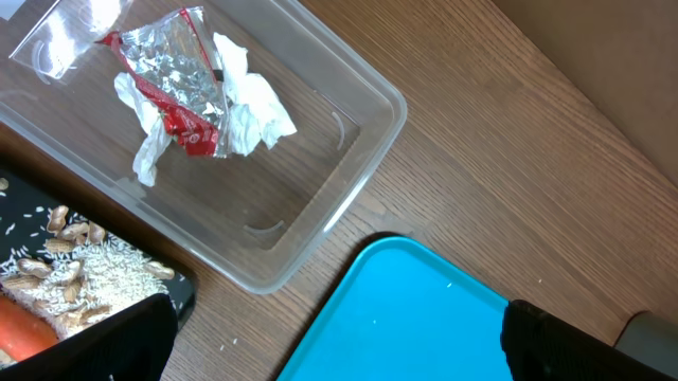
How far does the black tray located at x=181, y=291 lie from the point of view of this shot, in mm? 321 mm or so.
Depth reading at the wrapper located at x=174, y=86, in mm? 275 mm.
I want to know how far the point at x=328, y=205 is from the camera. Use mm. The depth is 348 mm.
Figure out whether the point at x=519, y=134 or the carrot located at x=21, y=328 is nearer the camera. the carrot located at x=21, y=328
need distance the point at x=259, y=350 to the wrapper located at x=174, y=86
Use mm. About 259 mm.
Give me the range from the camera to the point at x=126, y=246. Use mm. I'd estimate 315 mm.
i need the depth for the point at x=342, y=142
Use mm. Maybe 355 mm.
